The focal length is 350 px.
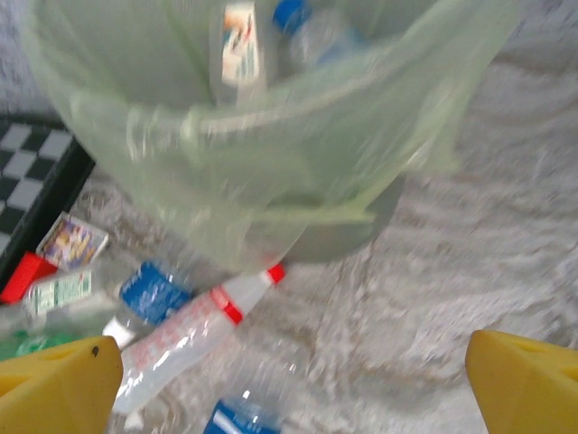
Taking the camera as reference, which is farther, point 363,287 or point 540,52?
point 540,52

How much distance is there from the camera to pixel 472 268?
1.204 ft

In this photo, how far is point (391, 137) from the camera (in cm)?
14.5

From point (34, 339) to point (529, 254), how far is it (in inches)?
20.68

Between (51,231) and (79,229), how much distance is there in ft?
0.144

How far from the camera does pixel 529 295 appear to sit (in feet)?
1.136

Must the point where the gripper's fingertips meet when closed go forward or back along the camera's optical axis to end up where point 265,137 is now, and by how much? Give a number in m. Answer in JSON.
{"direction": "forward", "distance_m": 0.042}

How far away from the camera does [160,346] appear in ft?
1.100

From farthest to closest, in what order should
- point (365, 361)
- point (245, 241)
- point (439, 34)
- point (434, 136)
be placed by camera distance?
point (365, 361) → point (245, 241) → point (434, 136) → point (439, 34)

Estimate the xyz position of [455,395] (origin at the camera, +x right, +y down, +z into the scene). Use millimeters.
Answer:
(153, 165, 324)

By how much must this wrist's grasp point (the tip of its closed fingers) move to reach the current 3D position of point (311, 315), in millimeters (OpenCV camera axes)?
(21, 69, 285)

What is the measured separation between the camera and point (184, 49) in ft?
1.086

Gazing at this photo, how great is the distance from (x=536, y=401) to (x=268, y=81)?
12.10 inches

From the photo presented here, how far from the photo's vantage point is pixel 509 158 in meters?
0.409

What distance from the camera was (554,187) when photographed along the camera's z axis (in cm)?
38.6

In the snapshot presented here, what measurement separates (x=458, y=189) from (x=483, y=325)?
151 mm

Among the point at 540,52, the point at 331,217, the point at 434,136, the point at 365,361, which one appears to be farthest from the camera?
the point at 540,52

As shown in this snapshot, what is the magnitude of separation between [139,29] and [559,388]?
328 mm

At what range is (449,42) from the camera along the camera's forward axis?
13.3cm

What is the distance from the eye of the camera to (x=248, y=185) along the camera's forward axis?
16.2 centimetres

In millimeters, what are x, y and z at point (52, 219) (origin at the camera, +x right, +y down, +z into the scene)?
(-322, 2, 474)

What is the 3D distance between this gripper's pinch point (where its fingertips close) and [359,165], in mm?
84

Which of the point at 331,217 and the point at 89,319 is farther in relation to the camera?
the point at 89,319

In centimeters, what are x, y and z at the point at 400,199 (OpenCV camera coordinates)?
(12.9, -2.1, 41.3)

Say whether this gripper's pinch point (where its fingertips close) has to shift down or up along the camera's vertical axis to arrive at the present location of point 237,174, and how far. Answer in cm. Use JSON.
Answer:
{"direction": "up", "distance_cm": 5.4}

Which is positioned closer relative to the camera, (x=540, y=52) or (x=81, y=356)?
(x=81, y=356)

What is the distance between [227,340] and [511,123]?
423 millimetres
